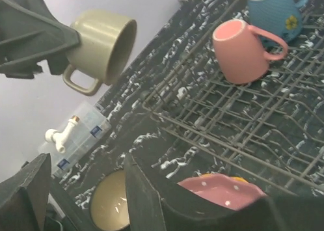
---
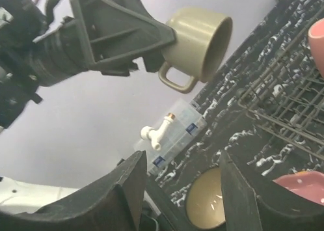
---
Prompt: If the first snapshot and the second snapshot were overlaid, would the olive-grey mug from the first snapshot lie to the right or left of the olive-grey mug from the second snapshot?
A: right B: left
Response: B

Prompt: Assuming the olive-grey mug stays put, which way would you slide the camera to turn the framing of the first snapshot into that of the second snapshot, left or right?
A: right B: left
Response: B

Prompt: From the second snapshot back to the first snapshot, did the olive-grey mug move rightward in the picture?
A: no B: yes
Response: A

